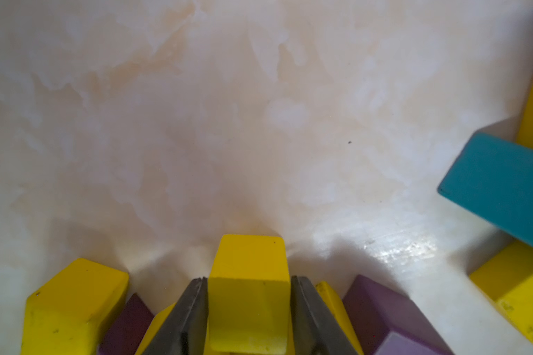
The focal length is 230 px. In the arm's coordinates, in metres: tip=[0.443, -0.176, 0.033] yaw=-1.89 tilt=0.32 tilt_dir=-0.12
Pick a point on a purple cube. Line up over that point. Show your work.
Purple cube: pixel (406, 349)
Going straight down, the gripper lands at: (247, 292)
Error right in the image ~ 0.059 m
Error up in the image ~ -0.014 m
Image right, in the arm's axes = (cos(yaw), sin(yaw)) = (cos(-1.89), sin(-1.89)) = (-0.314, -0.949)
Image up, in the arm's axes = (-sin(yaw), cos(yaw)) = (0.949, -0.314)
Move = error right * image right + error up * image up = 0.059 * (-0.314, -0.949) + (-0.014) * (0.949, -0.314) = (-0.032, -0.052) m
New position = tip + move = (0.443, -0.176) + (-0.032, -0.052) = (0.411, -0.228) m
Length of the move = sqrt((-0.032)**2 + (-0.052)**2) = 0.061 m
Lined up already (within 0.02 m)? 0.061 >= 0.02, so no
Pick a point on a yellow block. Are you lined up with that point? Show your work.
Yellow block: pixel (73, 309)
Going straight down, the gripper lands at: (247, 292)
Error right in the image ~ -0.071 m
Error up in the image ~ -0.006 m
Image right, in the arm's axes = (cos(yaw), sin(yaw)) = (cos(-1.89), sin(-1.89)) = (-0.314, -0.949)
Image up, in the arm's axes = (-sin(yaw), cos(yaw)) = (0.949, -0.314)
Move = error right * image right + error up * image up = -0.071 * (-0.314, -0.949) + (-0.006) * (0.949, -0.314) = (0.017, 0.069) m
New position = tip + move = (0.443, -0.176) + (0.017, 0.069) = (0.460, -0.107) m
Length of the move = sqrt(0.017**2 + 0.069**2) = 0.071 m
Lined up (within 0.02 m)? 0.071 >= 0.02, so no
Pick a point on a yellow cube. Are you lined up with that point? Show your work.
Yellow cube: pixel (517, 277)
Going straight down, the gripper lands at: (247, 292)
Error right in the image ~ 0.110 m
Error up in the image ~ 0.005 m
Image right, in the arm's axes = (cos(yaw), sin(yaw)) = (cos(-1.89), sin(-1.89)) = (-0.314, -0.949)
Image up, in the arm's axes = (-sin(yaw), cos(yaw)) = (0.949, -0.314)
Move = error right * image right + error up * image up = 0.110 * (-0.314, -0.949) + 0.005 * (0.949, -0.314) = (-0.030, -0.106) m
New position = tip + move = (0.443, -0.176) + (-0.030, -0.106) = (0.413, -0.282) m
Length of the move = sqrt((-0.030)**2 + (-0.106)**2) = 0.110 m
Lined up (within 0.02 m)? 0.110 >= 0.02, so no
